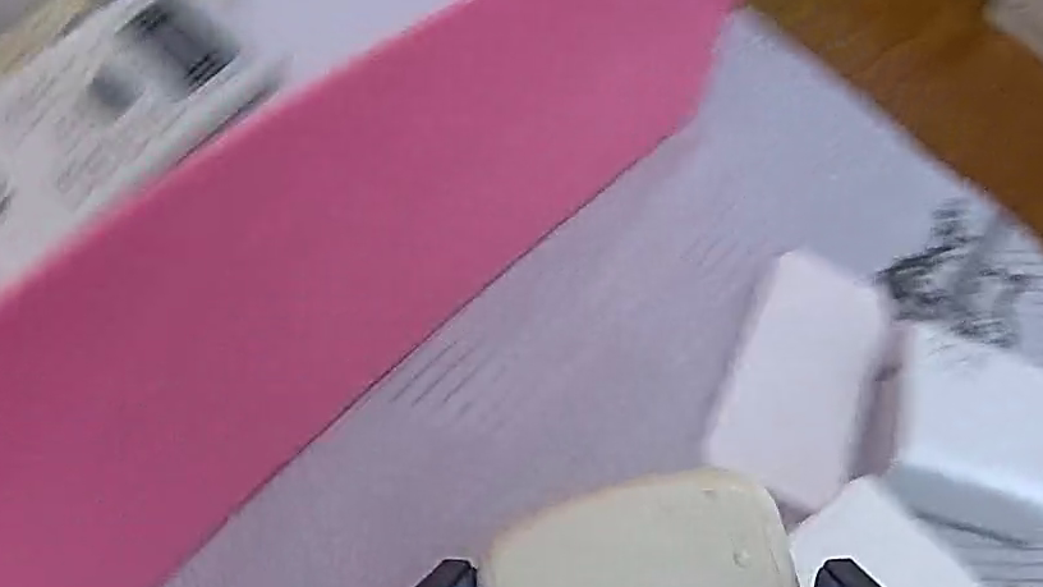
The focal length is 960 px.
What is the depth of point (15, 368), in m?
0.13
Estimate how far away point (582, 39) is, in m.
0.22
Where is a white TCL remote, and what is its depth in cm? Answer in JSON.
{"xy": [99, 113], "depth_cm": 22.8}
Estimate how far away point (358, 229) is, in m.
0.19
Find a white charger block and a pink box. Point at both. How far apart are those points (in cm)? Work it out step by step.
White charger block: pixel (987, 453), depth ≈ 25.1 cm
Pink box: pixel (532, 14), depth ≈ 19.1 cm
Difference in the image plane ≈ 15.4 cm
Depth difference = 25.1 - 19.1 = 6.0 cm
Straight-line distance = √(difference in the image plane² + depth difference²) = √(15.4² + 6.0²) = 16.5 cm
